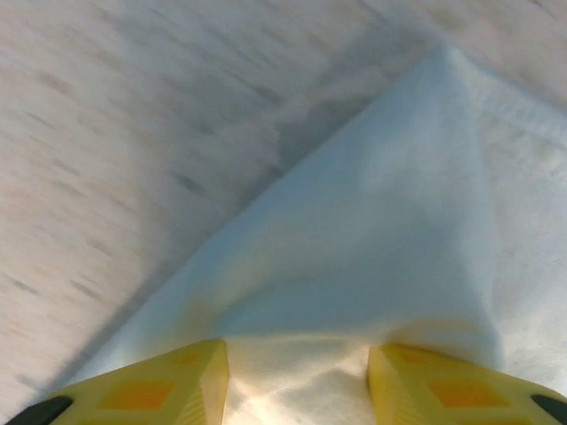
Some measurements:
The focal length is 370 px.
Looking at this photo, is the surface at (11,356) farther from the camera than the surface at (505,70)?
yes

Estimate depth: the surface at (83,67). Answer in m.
about 0.089 metres

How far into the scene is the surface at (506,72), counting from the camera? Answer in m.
about 0.077 metres

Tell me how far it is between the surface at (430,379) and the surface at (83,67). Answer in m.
about 0.102 metres

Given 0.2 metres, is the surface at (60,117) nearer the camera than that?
yes

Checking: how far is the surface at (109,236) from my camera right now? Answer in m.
about 0.096 metres

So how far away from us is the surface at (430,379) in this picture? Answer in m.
about 0.068 metres

